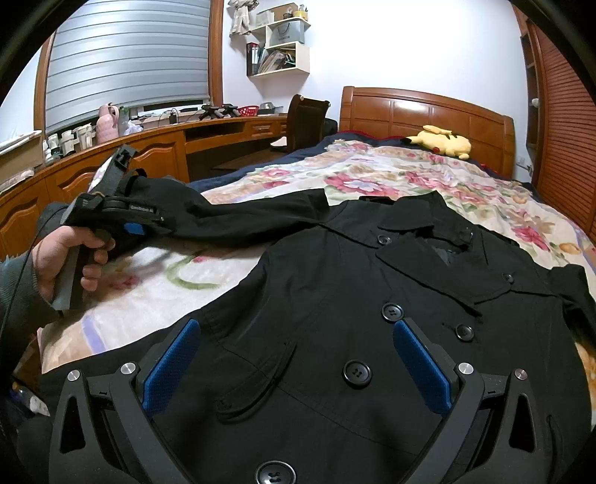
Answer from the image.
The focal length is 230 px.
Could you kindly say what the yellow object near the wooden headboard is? A plush toy
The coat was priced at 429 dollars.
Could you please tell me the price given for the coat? 429 dollars
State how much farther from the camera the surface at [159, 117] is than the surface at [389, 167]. 24.2 centimeters
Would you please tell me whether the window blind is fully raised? No, the window blind is lowered.
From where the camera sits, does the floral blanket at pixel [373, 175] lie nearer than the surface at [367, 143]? yes
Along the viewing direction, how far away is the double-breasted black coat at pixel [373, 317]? 21.1 centimeters
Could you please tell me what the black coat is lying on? The bed
